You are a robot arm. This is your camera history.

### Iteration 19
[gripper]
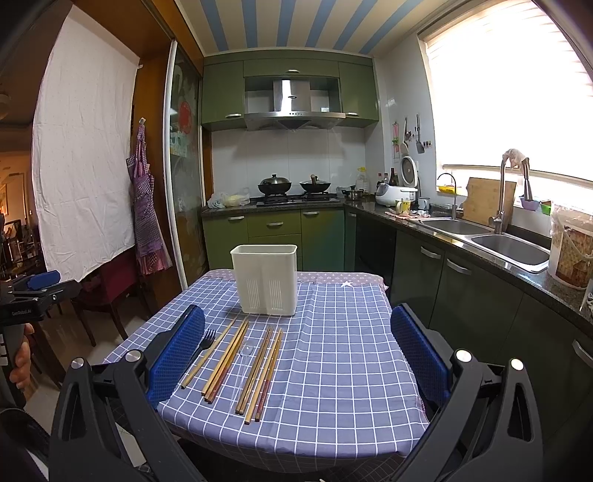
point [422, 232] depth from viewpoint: 0.914m
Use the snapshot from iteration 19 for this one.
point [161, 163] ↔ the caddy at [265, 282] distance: 1.261m
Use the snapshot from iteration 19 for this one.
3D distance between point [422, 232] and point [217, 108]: 1.985m

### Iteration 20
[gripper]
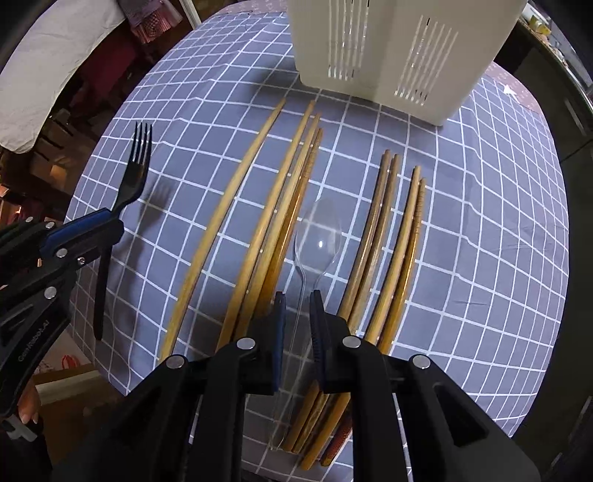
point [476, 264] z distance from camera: 0.129m
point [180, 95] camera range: 0.180m
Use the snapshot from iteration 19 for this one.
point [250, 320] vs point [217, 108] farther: Point [217, 108]
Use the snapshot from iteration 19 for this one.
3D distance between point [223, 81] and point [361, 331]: 2.304m
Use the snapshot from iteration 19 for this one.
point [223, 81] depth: 1.699m
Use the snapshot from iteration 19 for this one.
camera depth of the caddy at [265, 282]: 0.503m
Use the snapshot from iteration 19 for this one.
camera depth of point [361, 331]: 0.447m
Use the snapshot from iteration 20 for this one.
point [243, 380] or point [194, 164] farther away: Point [194, 164]
